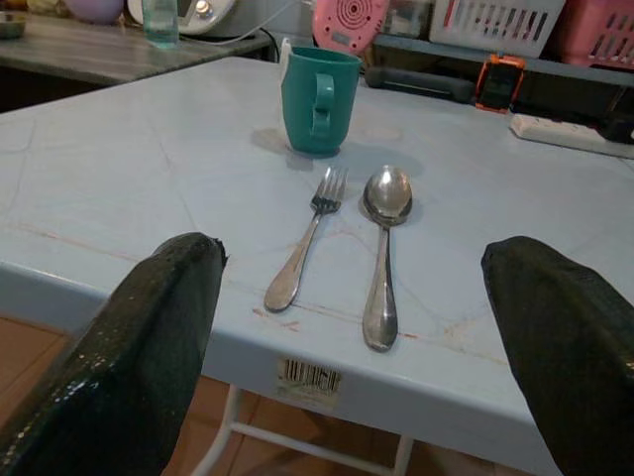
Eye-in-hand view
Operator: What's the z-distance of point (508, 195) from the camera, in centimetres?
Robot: Roughly 39.9 centimetres
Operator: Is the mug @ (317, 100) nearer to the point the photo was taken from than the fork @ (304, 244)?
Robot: No
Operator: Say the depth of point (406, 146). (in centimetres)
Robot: Roughly 49.0 centimetres
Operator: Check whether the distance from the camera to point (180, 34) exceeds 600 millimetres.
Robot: Yes
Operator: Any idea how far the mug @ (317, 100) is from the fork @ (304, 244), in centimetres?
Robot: Roughly 14.8 centimetres
